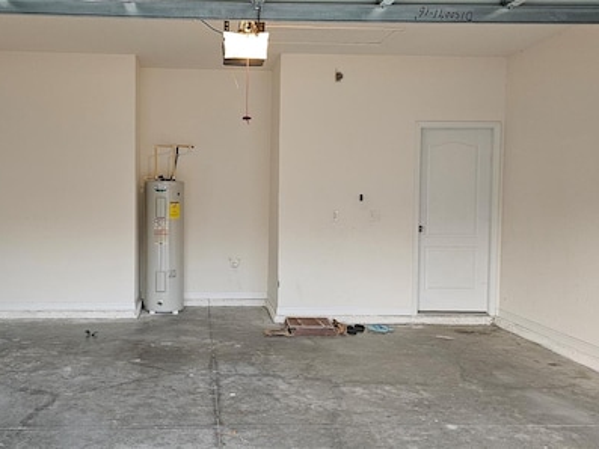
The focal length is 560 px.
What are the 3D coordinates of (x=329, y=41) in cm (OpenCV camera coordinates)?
(28, -176, 543)

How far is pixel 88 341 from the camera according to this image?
195 inches

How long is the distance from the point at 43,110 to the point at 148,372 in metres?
3.20

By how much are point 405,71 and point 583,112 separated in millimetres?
1803

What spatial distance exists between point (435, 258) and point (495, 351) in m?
1.32

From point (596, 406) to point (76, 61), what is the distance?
18.0ft

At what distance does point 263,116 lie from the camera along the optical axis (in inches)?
261

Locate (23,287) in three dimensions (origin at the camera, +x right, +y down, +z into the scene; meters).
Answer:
(-2.97, 0.67, 5.71)

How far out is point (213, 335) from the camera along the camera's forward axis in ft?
17.5

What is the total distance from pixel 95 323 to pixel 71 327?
11.2 inches

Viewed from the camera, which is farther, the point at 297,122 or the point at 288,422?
the point at 297,122

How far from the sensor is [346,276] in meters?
6.05

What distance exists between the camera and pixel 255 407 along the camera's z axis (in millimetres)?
3543

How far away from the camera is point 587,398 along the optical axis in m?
4.04

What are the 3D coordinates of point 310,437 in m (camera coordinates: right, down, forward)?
(0.05, 1.20, 3.15)

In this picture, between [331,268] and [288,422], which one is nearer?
[288,422]

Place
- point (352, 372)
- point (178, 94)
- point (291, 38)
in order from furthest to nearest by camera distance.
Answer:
point (178, 94) → point (291, 38) → point (352, 372)

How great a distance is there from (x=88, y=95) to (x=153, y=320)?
2.50 m

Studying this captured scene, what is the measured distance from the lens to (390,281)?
6.10 metres

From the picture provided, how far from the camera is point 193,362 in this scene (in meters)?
4.45

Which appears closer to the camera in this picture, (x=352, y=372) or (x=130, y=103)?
(x=352, y=372)

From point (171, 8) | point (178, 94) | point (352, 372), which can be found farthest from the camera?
point (178, 94)

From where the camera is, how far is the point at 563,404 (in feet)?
12.8
